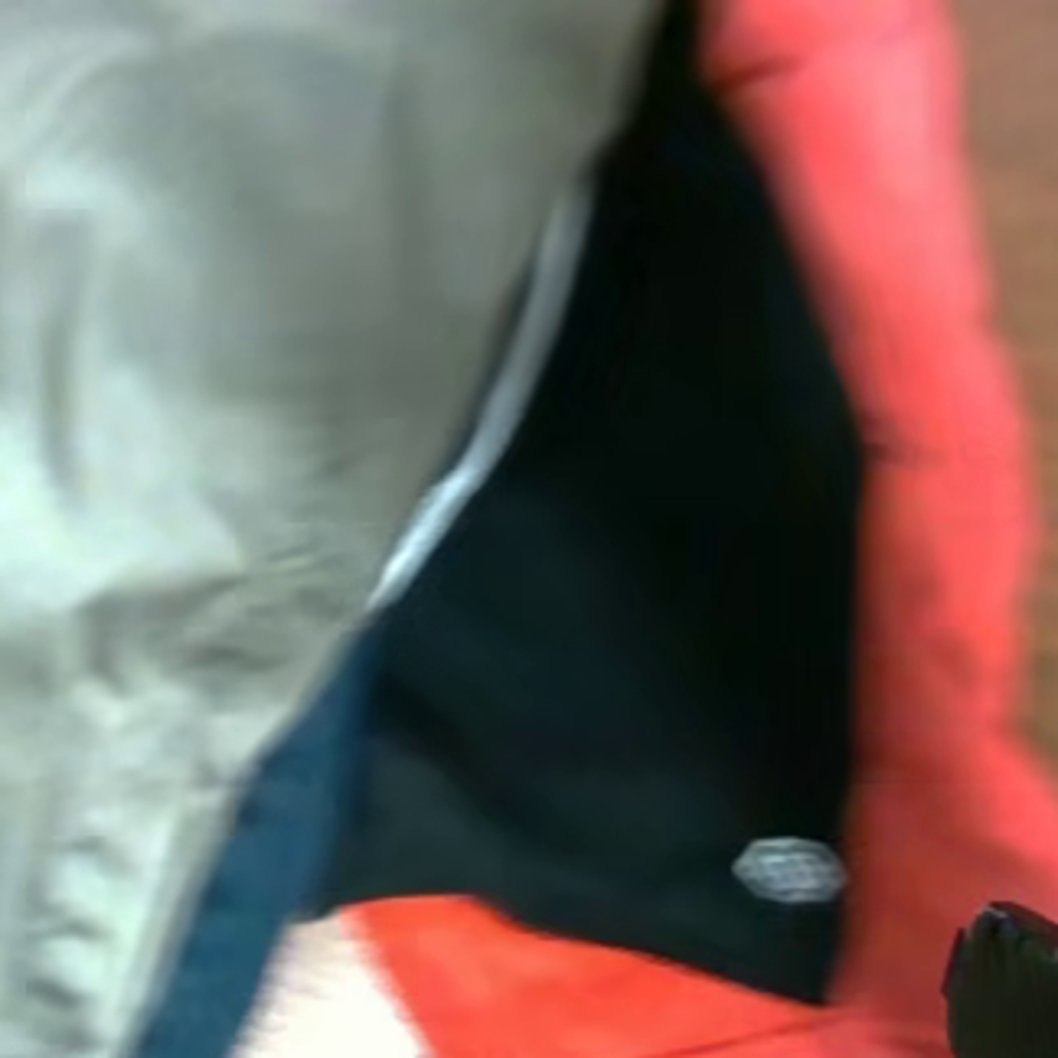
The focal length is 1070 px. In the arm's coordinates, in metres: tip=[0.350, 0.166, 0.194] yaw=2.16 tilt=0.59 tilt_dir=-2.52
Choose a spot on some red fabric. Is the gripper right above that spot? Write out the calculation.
Red fabric: at (599, 1046)
Going straight down, the gripper lands at: (459, 812)
Offset right in the picture ≈ 0.038 m
Offset up in the picture ≈ -0.063 m
Picture right, in the arm's axes = (cos(yaw), sin(yaw)) = (cos(2.16), sin(2.16)) = (-0.556, 0.831)
Picture up, in the arm's axes = (-sin(yaw), cos(yaw)) = (-0.831, -0.556)
Move = offset right × picture right + offset up × picture up = 0.038 × (-0.556, 0.831) + (-0.063) × (-0.831, -0.556) = (0.031, 0.067) m
Goal = tip + move = (0.350, 0.166) + (0.031, 0.067) = (0.381, 0.233) m
Distance to move = √(0.031² + 0.067²) = 0.074 m
Lined up (within 0.02 m)? 0.074 ≥ 0.02, so no
